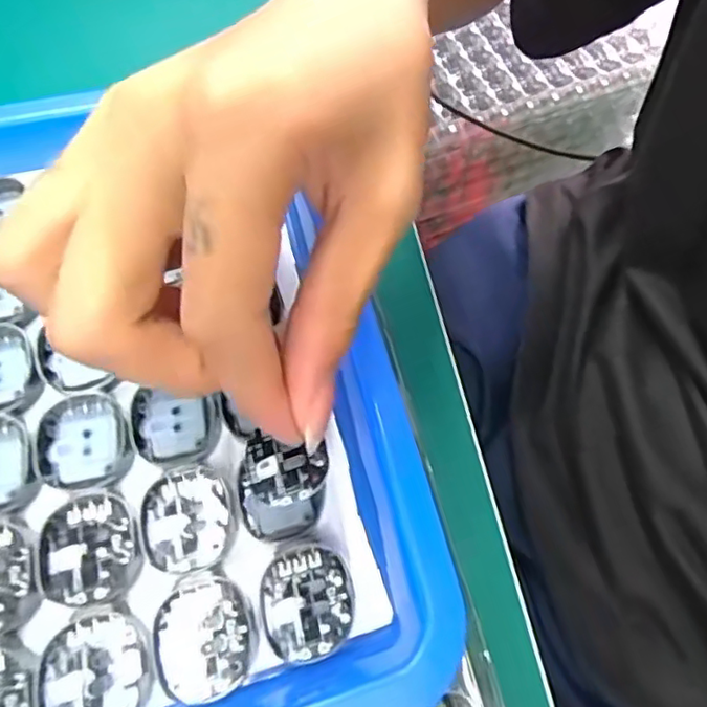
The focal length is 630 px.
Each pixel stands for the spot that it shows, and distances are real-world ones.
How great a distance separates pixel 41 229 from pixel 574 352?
0.271 meters

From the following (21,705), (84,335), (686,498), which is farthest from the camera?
(686,498)

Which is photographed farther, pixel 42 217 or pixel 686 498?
pixel 686 498

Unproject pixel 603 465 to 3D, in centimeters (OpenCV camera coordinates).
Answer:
(12.6, 5.2, 32.5)

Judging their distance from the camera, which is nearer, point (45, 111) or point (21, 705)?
point (21, 705)

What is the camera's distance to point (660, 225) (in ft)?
0.946

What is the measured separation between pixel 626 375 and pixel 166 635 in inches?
9.38

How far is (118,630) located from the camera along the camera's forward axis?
18.9cm

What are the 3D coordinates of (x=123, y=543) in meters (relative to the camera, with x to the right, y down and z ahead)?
(-0.063, 0.049, 0.196)

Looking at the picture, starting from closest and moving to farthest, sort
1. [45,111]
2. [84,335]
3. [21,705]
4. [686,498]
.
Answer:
[84,335] < [21,705] < [45,111] < [686,498]

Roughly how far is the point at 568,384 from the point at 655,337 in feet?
0.166

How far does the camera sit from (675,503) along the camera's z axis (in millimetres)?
308

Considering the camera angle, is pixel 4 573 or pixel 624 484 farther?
pixel 624 484

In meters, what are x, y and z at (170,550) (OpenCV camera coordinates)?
(-0.050, 0.051, 0.196)

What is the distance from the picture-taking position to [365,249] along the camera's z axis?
15.7cm

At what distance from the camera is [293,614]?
0.192 meters

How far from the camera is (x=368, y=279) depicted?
16.0 centimetres

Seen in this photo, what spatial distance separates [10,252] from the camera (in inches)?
5.56

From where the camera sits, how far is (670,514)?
312mm

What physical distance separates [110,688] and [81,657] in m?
0.011

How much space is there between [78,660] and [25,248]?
10.8 centimetres

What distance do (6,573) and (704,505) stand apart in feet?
0.914

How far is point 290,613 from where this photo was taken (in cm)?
19.2
